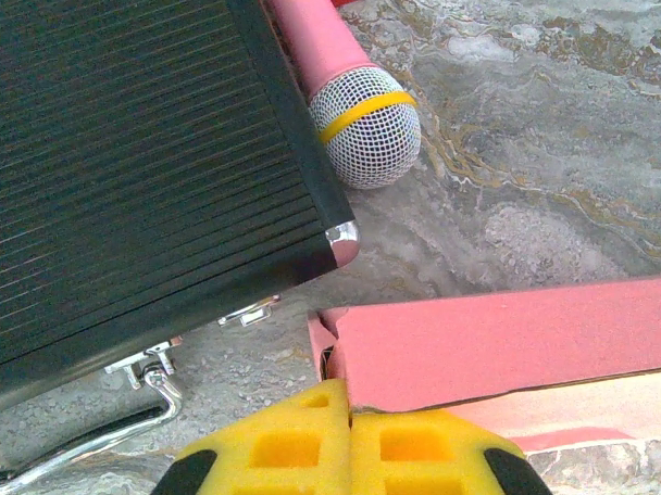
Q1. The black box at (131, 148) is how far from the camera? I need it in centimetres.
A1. It's about 15.5 cm away.

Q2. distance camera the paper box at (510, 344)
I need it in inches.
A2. Looks like 3.4 in.

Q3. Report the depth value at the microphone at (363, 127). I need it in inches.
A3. Close to 7.1 in.

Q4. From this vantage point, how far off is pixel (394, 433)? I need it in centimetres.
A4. Looks like 7.0 cm.

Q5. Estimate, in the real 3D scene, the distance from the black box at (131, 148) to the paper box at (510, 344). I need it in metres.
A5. About 0.141 m.

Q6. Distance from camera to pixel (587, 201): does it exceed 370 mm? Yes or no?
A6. no

